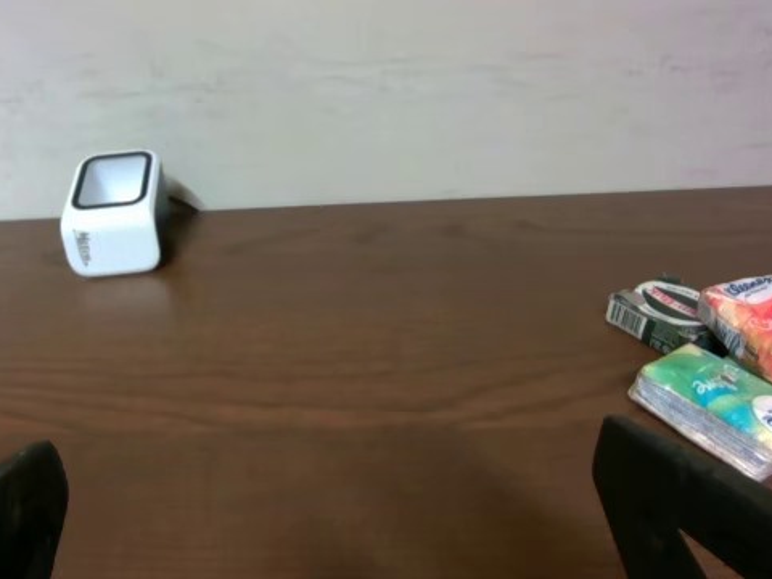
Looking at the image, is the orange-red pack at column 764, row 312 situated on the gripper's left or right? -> right
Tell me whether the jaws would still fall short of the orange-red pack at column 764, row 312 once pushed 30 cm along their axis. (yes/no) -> No.
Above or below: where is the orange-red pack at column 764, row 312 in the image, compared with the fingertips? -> Above.
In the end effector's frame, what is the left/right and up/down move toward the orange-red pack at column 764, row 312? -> Right by 26.6 cm, then down by 7.0 cm.
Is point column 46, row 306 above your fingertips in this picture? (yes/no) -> Yes.
